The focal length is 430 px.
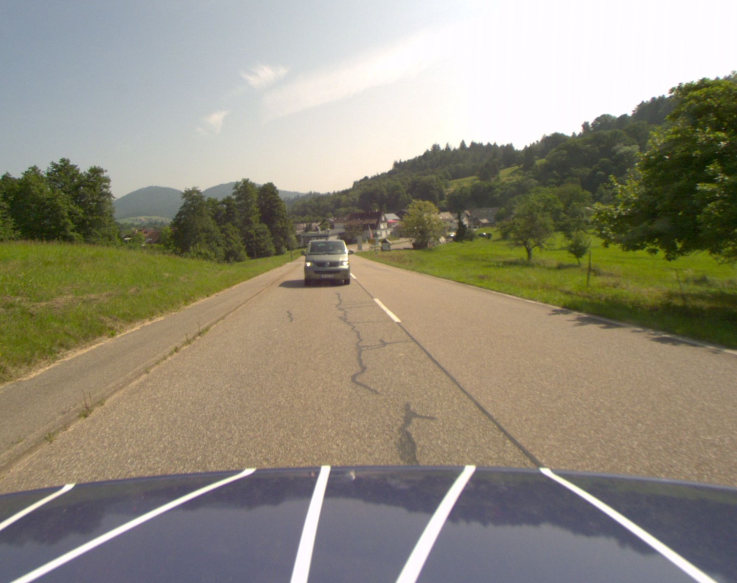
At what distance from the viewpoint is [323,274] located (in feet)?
55.1

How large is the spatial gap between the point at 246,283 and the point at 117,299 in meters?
10.2

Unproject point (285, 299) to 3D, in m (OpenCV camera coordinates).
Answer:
(-2.80, 0.24, 13.84)

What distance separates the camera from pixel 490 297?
13314 mm

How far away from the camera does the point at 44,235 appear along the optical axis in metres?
54.8

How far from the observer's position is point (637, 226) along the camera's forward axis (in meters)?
10.4

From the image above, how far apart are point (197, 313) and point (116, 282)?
7.29 ft

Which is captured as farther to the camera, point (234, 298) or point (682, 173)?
point (234, 298)

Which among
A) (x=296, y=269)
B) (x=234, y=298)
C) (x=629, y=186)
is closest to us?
(x=629, y=186)

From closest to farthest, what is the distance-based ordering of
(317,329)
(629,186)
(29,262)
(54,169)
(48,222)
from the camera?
1. (317,329)
2. (29,262)
3. (629,186)
4. (48,222)
5. (54,169)

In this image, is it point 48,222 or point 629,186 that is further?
point 48,222

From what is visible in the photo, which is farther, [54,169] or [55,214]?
[54,169]

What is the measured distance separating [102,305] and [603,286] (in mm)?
13779

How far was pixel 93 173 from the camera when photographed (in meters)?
63.3

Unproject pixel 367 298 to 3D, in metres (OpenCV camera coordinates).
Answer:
(-0.16, 0.16, 13.82)

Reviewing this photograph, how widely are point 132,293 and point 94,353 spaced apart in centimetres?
402

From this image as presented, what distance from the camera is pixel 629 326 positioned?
8.35m

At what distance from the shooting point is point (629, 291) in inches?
518

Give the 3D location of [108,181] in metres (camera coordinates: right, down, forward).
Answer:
(-42.09, -17.55, 63.14)

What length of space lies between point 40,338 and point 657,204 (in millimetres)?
12120

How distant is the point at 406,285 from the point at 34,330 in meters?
12.9

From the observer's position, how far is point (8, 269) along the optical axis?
8.38 m

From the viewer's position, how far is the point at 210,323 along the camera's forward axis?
9217mm
